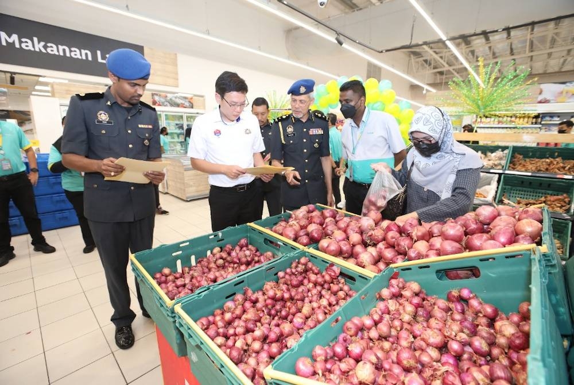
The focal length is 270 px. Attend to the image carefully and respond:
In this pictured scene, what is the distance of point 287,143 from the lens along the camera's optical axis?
2773mm

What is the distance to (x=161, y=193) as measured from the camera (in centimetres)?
767

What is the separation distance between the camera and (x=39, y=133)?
6441 millimetres

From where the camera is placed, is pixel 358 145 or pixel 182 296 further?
pixel 358 145

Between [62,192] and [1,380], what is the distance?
11.7ft

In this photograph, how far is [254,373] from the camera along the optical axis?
0.89 m

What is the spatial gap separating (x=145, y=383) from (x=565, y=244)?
13.1ft

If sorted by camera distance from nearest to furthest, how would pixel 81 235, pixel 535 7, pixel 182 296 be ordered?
pixel 182 296, pixel 81 235, pixel 535 7

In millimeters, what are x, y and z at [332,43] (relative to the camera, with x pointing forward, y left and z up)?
(10961, -1816, 5979)

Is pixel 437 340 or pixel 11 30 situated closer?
pixel 437 340

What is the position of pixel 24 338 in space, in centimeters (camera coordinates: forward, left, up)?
(226, 218, -121)

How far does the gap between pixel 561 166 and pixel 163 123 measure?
848 centimetres

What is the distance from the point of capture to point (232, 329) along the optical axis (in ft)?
3.55

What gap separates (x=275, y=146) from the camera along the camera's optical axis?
279 centimetres

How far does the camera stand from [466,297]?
103cm

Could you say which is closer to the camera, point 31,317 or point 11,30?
point 31,317

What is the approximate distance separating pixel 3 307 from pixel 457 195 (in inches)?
160

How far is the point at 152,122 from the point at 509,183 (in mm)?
4150

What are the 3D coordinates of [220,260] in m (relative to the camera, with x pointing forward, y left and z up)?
(1.62, 0.40, -0.40)

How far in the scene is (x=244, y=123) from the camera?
2.31 m

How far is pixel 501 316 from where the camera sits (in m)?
0.94

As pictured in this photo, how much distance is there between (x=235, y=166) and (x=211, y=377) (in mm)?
1389

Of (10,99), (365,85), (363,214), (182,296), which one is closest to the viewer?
(182,296)
